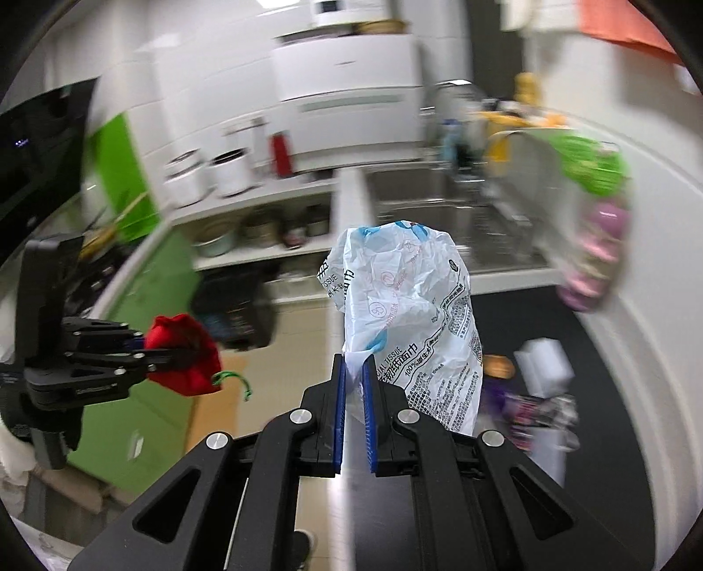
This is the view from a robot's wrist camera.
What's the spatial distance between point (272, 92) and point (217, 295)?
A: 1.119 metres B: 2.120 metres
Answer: A: 1.119 metres
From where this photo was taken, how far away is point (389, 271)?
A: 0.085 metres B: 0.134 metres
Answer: B: 0.134 metres
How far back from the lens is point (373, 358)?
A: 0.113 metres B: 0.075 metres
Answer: A: 0.113 metres
